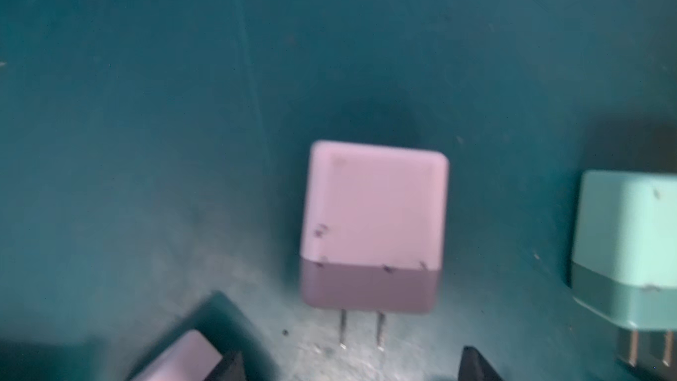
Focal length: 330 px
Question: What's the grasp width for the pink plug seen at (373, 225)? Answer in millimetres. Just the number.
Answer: 41

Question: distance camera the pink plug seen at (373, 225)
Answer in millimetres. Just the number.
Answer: 96

